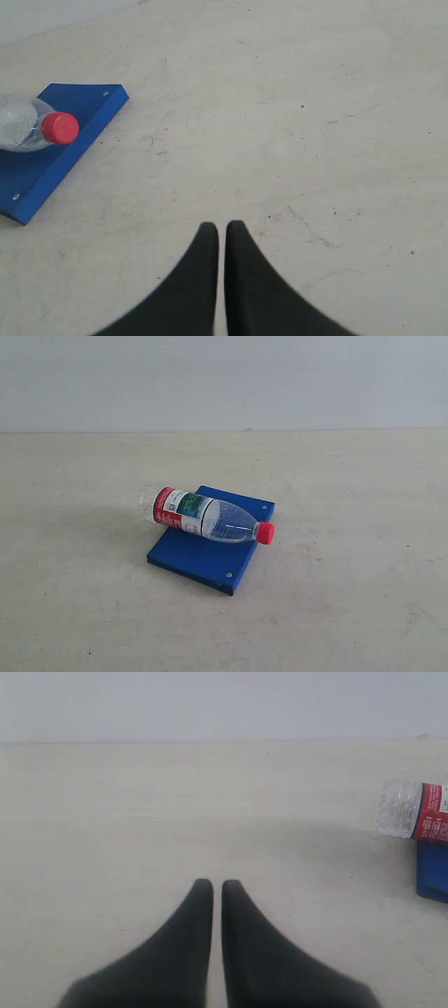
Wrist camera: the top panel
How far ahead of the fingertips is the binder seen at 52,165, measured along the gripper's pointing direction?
24 centimeters
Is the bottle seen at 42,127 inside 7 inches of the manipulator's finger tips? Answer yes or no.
no
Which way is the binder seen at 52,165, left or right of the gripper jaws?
left
